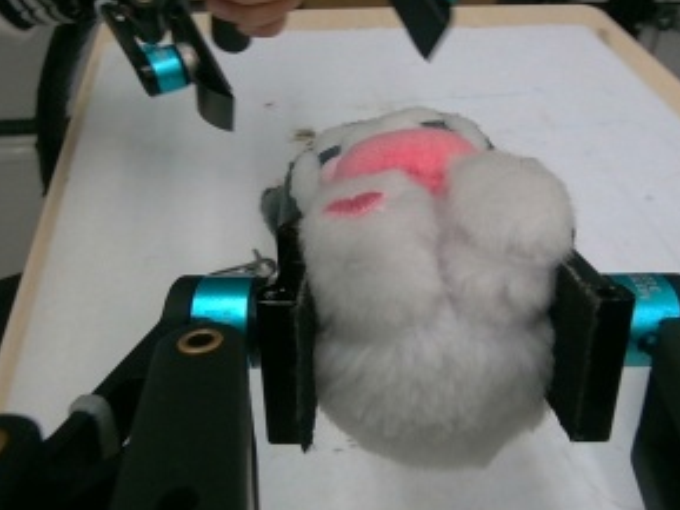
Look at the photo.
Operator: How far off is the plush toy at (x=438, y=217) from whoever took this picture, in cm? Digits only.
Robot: 8.8
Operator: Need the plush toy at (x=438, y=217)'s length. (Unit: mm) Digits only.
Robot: 68
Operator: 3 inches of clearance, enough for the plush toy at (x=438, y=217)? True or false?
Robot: true
